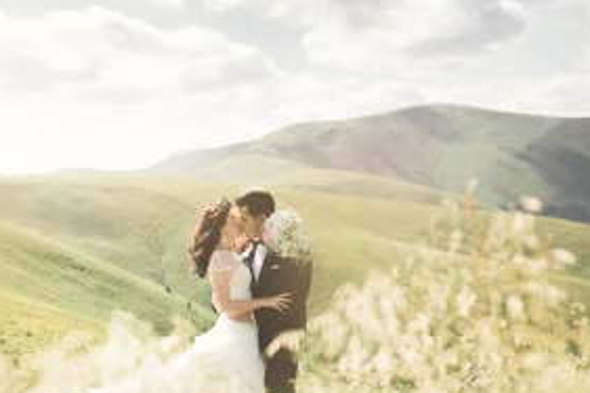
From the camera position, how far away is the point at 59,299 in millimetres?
68742

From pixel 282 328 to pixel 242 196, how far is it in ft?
4.98

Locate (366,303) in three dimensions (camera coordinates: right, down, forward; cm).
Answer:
(63, 97, 699)

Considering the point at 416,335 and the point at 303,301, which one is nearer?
the point at 416,335

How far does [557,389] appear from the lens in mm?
5446

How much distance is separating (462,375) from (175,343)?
229 cm

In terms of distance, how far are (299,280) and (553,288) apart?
291 centimetres

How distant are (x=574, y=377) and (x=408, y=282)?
2.01 metres

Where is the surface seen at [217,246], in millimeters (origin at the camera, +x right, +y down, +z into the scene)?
(-873, 575, 8713)

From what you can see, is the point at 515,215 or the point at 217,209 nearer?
the point at 515,215

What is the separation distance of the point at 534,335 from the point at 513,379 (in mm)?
550

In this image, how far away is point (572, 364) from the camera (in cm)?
616

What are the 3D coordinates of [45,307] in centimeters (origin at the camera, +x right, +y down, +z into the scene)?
(-1604, 717, 4911)

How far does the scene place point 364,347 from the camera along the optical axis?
6.50 metres

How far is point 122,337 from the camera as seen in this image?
5459 millimetres

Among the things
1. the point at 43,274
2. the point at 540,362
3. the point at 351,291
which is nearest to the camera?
the point at 540,362

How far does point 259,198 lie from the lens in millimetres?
8714

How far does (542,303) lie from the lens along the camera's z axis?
6467 millimetres

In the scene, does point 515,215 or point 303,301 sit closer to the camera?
point 515,215

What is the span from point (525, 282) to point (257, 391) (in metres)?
3.06

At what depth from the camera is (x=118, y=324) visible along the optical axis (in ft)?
18.5

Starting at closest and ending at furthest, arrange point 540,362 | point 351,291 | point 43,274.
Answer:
point 540,362 → point 351,291 → point 43,274

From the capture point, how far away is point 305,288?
8.47 metres
